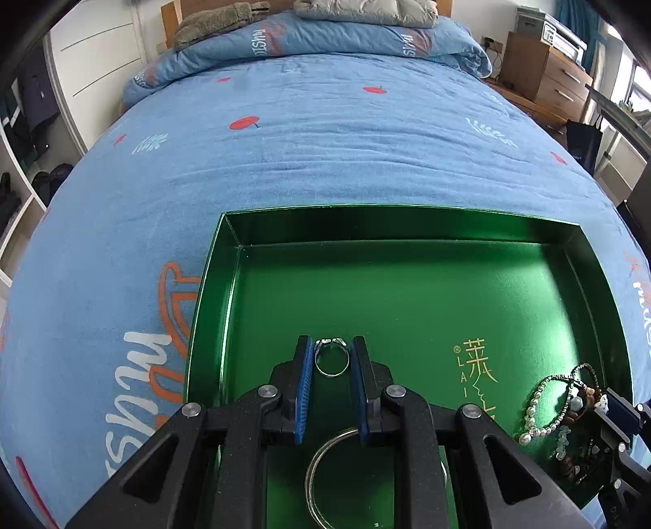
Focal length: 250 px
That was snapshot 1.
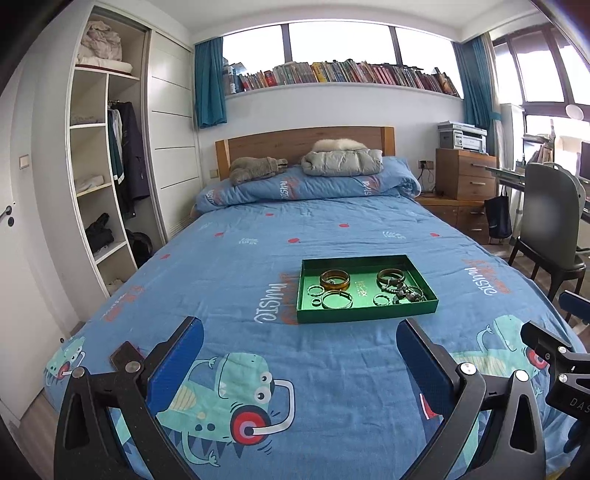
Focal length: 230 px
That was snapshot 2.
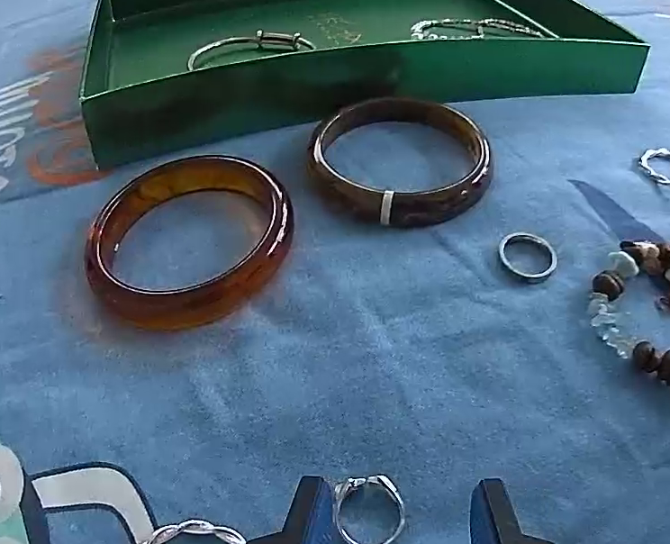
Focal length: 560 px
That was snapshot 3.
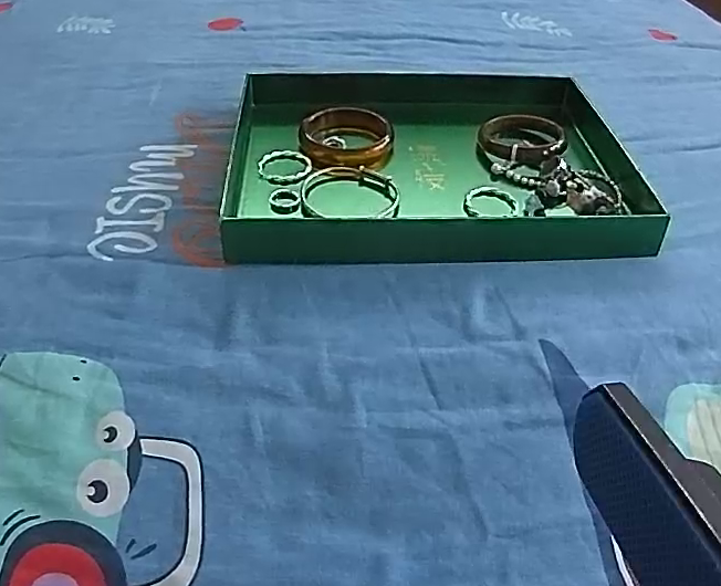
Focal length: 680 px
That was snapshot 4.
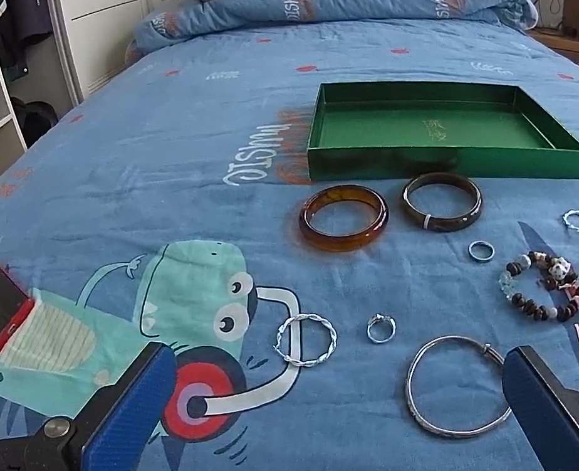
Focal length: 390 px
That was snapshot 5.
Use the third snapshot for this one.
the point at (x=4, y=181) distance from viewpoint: 22.7 cm
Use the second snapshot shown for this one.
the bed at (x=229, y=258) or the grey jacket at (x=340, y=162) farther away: The grey jacket
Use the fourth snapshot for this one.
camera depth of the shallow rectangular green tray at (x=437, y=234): 42.0 cm
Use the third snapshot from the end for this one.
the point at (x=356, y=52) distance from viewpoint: 22.8 cm
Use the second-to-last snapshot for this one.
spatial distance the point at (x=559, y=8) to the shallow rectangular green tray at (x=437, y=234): 60.5 cm
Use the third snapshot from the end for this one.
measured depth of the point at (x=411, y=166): 22.1 cm
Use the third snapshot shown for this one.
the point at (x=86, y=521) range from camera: 13.0 cm
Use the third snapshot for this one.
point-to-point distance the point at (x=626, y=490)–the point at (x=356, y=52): 19.7 cm
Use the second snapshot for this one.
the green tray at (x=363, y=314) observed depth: 42.1 cm
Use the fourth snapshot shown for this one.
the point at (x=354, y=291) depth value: 41.4 cm
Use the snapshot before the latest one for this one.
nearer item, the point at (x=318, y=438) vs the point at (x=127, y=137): The point at (x=318, y=438)
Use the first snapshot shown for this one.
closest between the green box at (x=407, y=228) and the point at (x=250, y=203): The green box at (x=407, y=228)
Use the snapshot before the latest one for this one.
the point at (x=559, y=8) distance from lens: 85.5 cm
